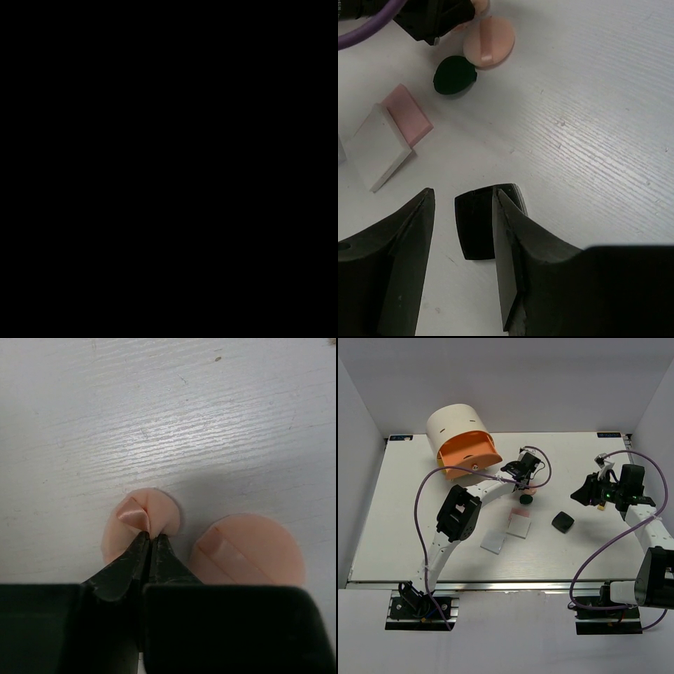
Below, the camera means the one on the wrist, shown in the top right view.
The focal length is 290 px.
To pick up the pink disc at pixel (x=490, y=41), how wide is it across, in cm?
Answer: about 6.1 centimetres
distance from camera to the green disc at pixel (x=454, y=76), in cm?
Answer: about 33.0 centimetres
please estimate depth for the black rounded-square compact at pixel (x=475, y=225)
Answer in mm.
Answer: about 276 millimetres
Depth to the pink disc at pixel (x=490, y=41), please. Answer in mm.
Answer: about 316 millimetres
